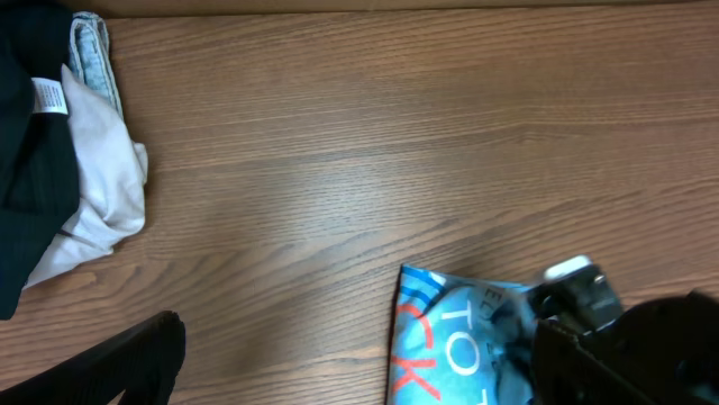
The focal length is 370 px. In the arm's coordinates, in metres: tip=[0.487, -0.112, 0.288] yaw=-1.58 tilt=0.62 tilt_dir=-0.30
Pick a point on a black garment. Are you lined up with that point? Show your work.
Black garment: pixel (38, 163)
Going straight down, the gripper lands at: (300, 272)
Offset right in the picture ~ -0.198 m
Offset up in the picture ~ 0.082 m
Picture right, in the arm's axes = (cos(yaw), sin(yaw)) = (cos(-1.58), sin(-1.58)) = (-0.009, -1.000)
Picture up, in the arm's axes = (-sin(yaw), cos(yaw)) = (1.000, -0.009)
Move = offset right * picture right + offset up * picture up = -0.198 * (-0.009, -1.000) + 0.082 * (1.000, -0.009) = (0.084, 0.197) m
New position = tip + move = (0.487, -0.112) + (0.084, 0.197) = (0.571, 0.085) m
Length of the move = sqrt(0.084**2 + 0.197**2) = 0.214 m
Lined up (within 0.02 m)? 0.214 >= 0.02, so no
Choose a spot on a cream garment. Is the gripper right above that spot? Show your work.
Cream garment: pixel (108, 218)
Going straight down, the gripper lands at: (300, 272)
Offset right in the picture ~ -0.157 m
Offset up in the picture ~ 0.045 m
Picture right, in the arm's axes = (cos(yaw), sin(yaw)) = (cos(-1.58), sin(-1.58)) = (-0.009, -1.000)
Picture up, in the arm's axes = (-sin(yaw), cos(yaw)) = (1.000, -0.009)
Move = offset right * picture right + offset up * picture up = -0.157 * (-0.009, -1.000) + 0.045 * (1.000, -0.009) = (0.046, 0.157) m
New position = tip + move = (0.487, -0.112) + (0.046, 0.157) = (0.533, 0.045) m
Length of the move = sqrt(0.046**2 + 0.157**2) = 0.164 m
Lined up (within 0.02 m)? 0.164 >= 0.02, so no
